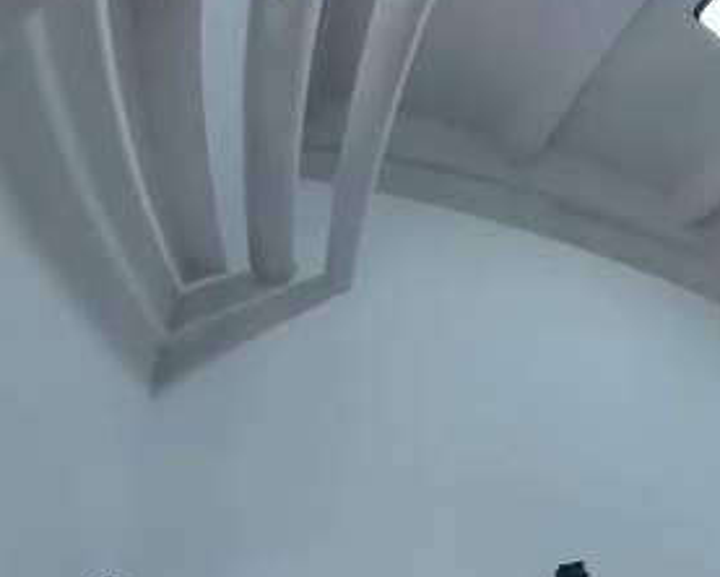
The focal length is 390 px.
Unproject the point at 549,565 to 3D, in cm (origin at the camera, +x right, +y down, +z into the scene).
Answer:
(56.6, 87.0, 92.8)

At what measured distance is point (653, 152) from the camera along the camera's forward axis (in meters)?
2.230

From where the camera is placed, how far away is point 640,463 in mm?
1165

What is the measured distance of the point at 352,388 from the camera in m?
1.247

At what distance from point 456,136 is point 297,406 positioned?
1.842 m

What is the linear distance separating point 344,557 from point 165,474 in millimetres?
558

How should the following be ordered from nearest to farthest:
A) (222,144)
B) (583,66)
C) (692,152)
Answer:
(222,144)
(583,66)
(692,152)

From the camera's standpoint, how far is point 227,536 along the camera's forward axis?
3.133ft

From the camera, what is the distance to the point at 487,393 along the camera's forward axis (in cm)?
128.4

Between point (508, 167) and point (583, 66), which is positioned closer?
point (583, 66)

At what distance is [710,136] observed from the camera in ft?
6.523

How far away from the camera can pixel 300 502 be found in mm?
1024

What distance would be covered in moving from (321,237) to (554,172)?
161.6 centimetres

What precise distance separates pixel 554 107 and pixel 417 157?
2.621 feet

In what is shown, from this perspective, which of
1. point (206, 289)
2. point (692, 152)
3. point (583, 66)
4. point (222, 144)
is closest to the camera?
point (222, 144)

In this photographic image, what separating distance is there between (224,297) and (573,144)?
2.253 metres

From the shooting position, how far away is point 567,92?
192.8cm

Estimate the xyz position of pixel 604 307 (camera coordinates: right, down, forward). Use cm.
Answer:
(112.0, 3.3, 162.5)

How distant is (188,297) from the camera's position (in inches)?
54.36

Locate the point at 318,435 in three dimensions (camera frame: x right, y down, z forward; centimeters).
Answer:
(-13.9, 42.3, 114.6)

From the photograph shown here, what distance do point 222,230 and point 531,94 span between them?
1749mm

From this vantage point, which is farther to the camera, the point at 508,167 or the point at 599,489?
the point at 508,167

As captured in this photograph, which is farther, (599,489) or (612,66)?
(612,66)
